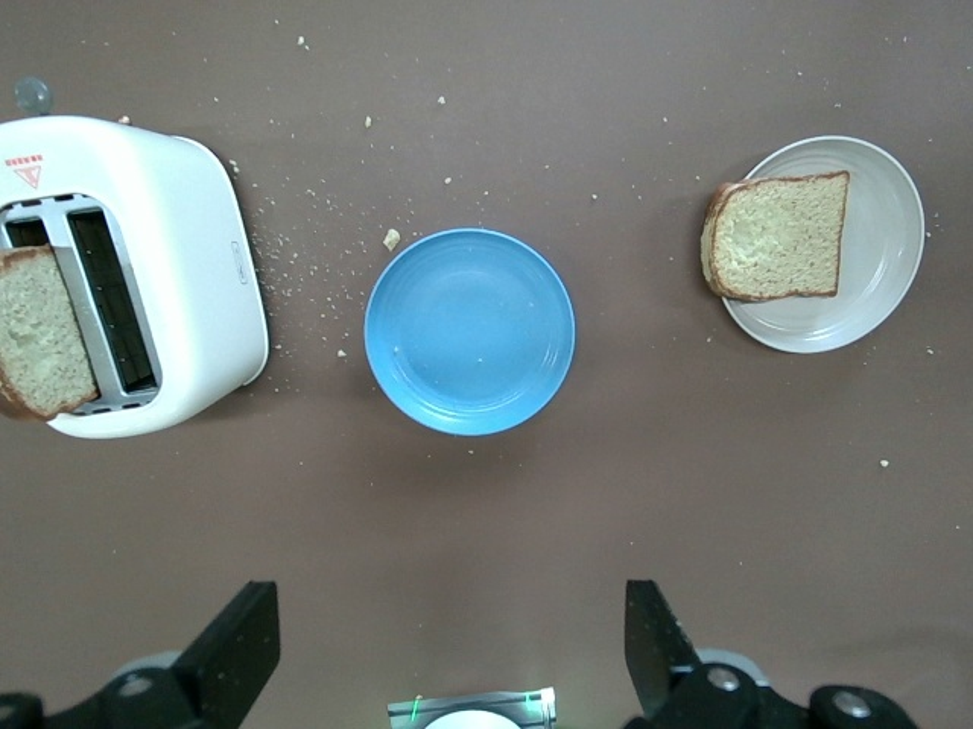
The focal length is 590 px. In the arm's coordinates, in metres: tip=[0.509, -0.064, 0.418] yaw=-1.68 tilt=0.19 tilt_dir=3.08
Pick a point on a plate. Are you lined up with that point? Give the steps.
Plate: pixel (467, 315)
Spot straight below the gripper: (476, 317)
Error right in the picture: about -0.008 m
Error up in the picture: about 0.002 m
Picture right, in the arm's axes = (cos(yaw), sin(yaw)) = (cos(-1.68), sin(-1.68)) = (-0.109, -0.994)
Picture up, in the arm's axes = (-sin(yaw), cos(yaw)) = (0.994, -0.109)
Move = error right * picture right + error up * picture up = -0.008 * (-0.109, -0.994) + 0.002 * (0.994, -0.109) = (0.003, 0.008) m
Target = tip + move = (0.509, -0.064) + (0.003, 0.008) = (0.512, -0.056) m
Length of the move = sqrt(0.003^2 + 0.008^2) = 0.009 m
Lined up (within 0.02 m)? 0.009 < 0.02, so yes
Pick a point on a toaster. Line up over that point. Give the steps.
Toaster: pixel (133, 205)
Spot straight below the gripper: (476, 317)
Error right in the picture: about -0.224 m
Error up in the picture: about 0.109 m
Picture right, in the arm's axes = (cos(yaw), sin(yaw)) = (cos(-1.68), sin(-1.68)) = (-0.109, -0.994)
Picture up, in the arm's axes = (-sin(yaw), cos(yaw)) = (0.994, -0.109)
Move = error right * picture right + error up * picture up = -0.224 * (-0.109, -0.994) + 0.109 * (0.994, -0.109) = (0.133, 0.211) m
Target = tip + move = (0.509, -0.064) + (0.133, 0.211) = (0.642, 0.147) m
Length of the move = sqrt(0.133^2 + 0.211^2) = 0.249 m
Already lined up (within 0.02 m)? 0.249 >= 0.02, so no
